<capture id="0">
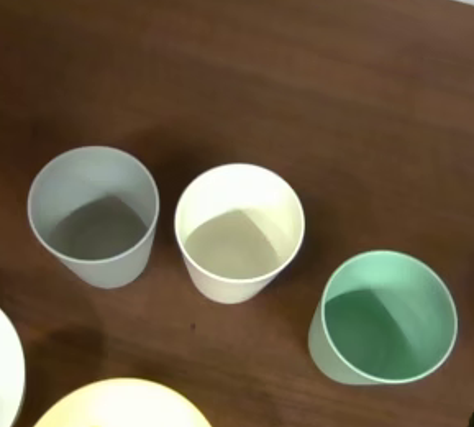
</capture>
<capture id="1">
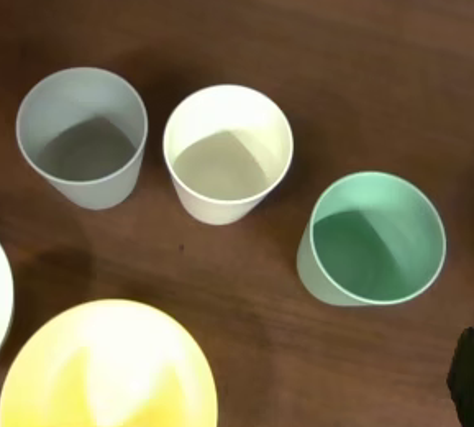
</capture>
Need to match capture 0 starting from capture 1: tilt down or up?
Up

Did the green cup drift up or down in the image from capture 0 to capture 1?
Up

